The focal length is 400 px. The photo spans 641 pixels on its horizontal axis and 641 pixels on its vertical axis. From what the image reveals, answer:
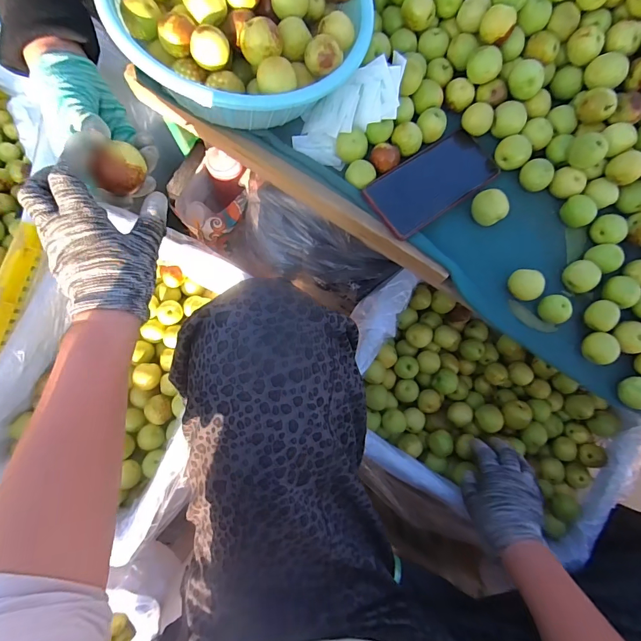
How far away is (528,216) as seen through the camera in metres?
0.470

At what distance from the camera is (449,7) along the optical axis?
45.9 centimetres

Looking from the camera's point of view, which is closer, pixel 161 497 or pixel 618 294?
pixel 618 294

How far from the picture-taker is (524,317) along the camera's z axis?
466 mm

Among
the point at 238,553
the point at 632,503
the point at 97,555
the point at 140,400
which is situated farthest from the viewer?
the point at 632,503

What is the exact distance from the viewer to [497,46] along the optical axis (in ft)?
1.474

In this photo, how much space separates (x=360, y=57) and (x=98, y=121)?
0.848 ft

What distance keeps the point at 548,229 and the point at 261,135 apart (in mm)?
357

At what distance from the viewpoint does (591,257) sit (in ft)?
1.532

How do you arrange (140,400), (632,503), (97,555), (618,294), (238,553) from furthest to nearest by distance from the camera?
(632,503) > (140,400) > (618,294) > (238,553) > (97,555)

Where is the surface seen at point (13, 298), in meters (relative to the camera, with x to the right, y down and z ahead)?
(-0.429, -0.030, 0.555)

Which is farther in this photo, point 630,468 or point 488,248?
point 630,468

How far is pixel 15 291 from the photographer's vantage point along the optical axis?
21.91 inches

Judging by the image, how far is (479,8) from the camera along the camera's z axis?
0.447 metres

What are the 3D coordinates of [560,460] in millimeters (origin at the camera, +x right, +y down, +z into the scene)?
(373, 218, 619)

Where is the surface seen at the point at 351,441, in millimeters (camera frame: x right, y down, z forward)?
(30, 116, 381)

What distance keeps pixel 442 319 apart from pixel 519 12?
39.4 centimetres

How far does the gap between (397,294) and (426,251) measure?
137mm

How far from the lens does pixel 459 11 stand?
0.461 metres

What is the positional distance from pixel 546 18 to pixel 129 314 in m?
0.548

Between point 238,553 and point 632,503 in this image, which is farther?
point 632,503

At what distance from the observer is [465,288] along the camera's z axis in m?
0.461

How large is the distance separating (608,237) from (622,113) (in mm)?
141
